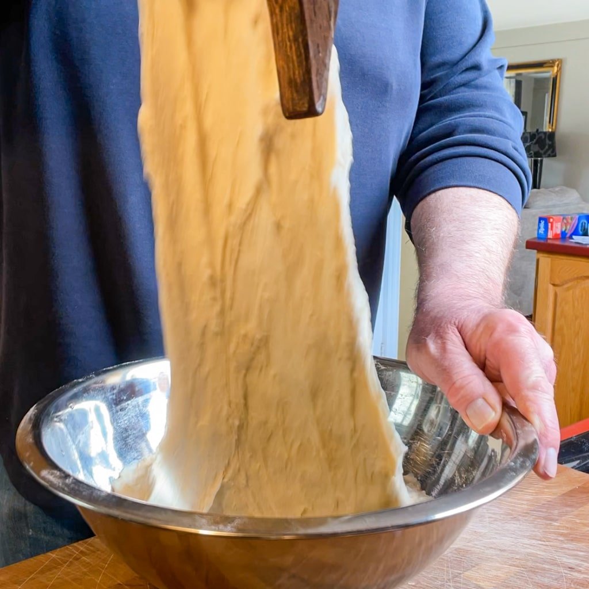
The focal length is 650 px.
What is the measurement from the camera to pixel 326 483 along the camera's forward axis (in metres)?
0.47

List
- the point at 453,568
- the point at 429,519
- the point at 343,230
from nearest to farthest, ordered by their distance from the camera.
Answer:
the point at 429,519, the point at 343,230, the point at 453,568

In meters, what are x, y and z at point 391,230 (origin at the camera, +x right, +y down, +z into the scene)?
(0.29, -0.19, 1.93)

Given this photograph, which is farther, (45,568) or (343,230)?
(45,568)

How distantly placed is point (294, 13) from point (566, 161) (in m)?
5.00

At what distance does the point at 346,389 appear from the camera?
17.5 inches

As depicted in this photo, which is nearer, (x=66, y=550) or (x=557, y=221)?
(x=66, y=550)

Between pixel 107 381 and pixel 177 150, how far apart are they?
21 cm

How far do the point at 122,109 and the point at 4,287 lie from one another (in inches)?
8.3

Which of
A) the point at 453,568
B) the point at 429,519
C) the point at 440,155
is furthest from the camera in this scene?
the point at 440,155

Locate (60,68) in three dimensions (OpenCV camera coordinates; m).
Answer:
(-0.21, -0.21, 0.59)

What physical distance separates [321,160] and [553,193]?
12.4 ft

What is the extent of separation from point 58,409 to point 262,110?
26cm

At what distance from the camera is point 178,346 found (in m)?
0.49

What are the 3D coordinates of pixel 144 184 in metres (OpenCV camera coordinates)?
(-0.15, -0.11, 0.63)

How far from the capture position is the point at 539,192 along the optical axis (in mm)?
3834

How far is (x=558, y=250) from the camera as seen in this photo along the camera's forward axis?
2020mm

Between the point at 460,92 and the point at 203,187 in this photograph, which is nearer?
the point at 203,187

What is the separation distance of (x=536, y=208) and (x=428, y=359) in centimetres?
335

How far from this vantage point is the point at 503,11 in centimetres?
415

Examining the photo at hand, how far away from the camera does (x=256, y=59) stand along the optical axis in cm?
40

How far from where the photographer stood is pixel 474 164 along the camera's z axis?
725mm

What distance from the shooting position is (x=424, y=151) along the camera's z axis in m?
0.76
